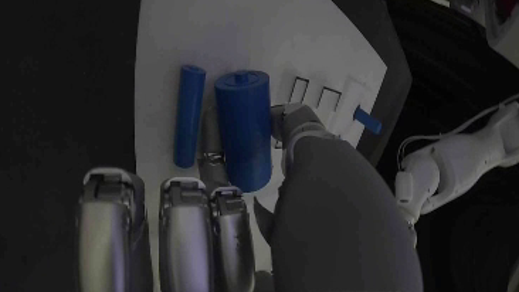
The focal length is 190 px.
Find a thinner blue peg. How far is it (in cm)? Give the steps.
Pixel: (190, 114)
Opposite edges: (175, 115), (201, 118)
Size in the image = sqrt((201 - 175)**2 + (118 - 115)**2) = 26 px
True size ~ 1.5 cm
Depth = focal length * true size / size in the image = 190 * 1.5 / 26 = 11.0 cm
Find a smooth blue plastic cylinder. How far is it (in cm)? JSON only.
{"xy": [241, 126], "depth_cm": 11.0}
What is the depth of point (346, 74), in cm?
21.5
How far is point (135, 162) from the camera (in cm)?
10.6
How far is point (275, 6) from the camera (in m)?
0.120
